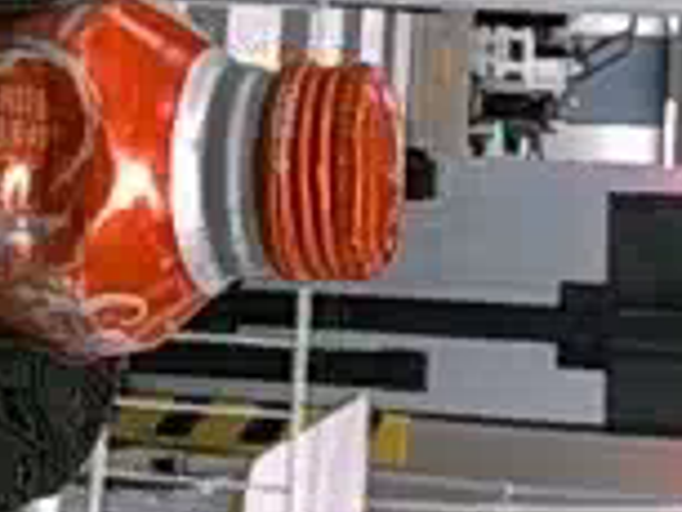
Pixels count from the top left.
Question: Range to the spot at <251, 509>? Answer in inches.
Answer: It's 41 in away.

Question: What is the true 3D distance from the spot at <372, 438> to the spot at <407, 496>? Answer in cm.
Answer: About 15 cm.

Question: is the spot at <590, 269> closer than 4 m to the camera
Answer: Yes.

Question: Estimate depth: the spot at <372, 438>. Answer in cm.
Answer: The depth is 199 cm.

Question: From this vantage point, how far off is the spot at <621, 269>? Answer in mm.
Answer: About 1267 mm from the camera.

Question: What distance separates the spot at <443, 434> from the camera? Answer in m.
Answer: It's roughly 2.01 m from the lens.

